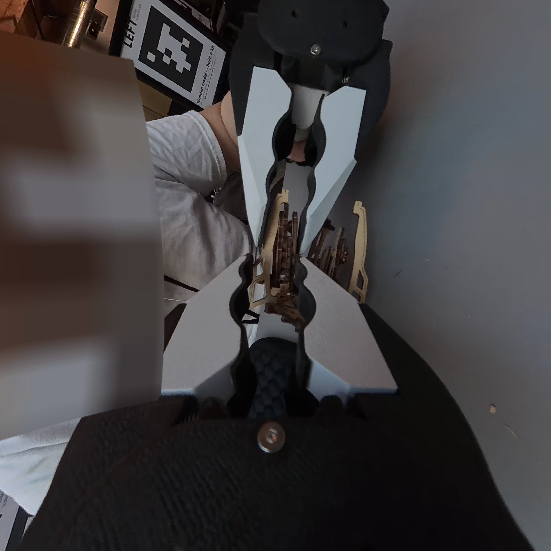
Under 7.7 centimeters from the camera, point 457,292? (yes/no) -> No.
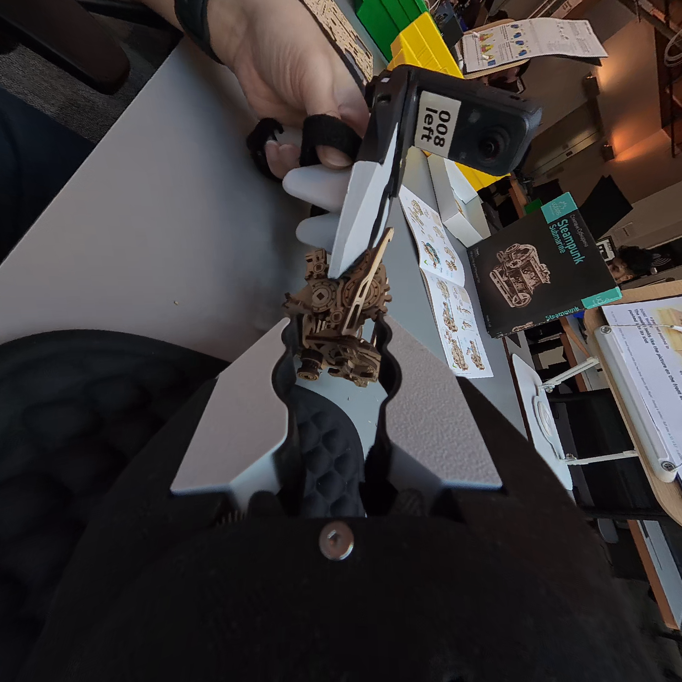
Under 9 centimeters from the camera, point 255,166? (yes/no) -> No.
